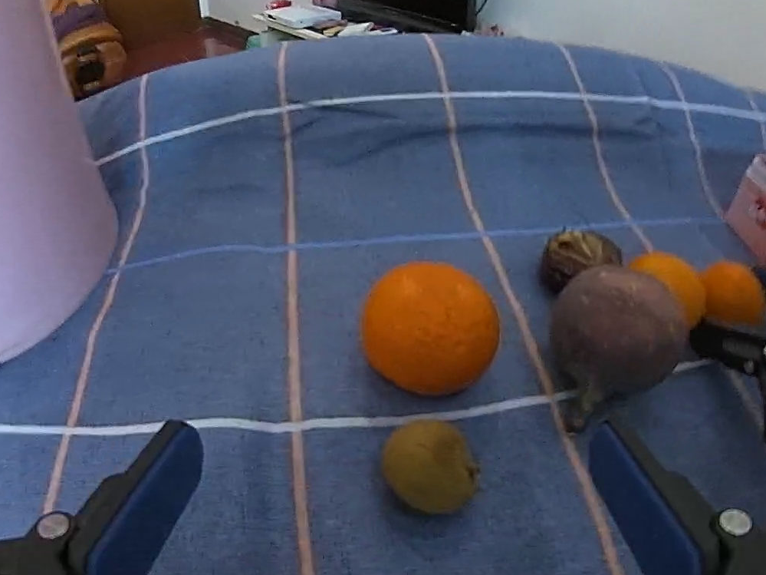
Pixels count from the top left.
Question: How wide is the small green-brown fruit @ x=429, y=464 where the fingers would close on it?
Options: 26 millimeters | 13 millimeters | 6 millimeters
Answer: 26 millimeters

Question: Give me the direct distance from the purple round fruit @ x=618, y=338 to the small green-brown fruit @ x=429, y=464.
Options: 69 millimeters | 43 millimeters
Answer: 69 millimeters

